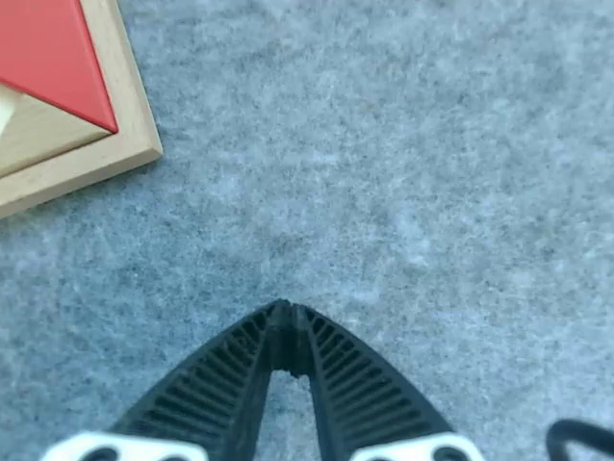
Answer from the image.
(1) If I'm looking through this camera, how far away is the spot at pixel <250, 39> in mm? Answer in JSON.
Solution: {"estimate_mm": 154}
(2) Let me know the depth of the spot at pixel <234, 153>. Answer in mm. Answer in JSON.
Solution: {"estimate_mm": 148}
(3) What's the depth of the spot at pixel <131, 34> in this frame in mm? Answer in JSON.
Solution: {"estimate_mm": 159}
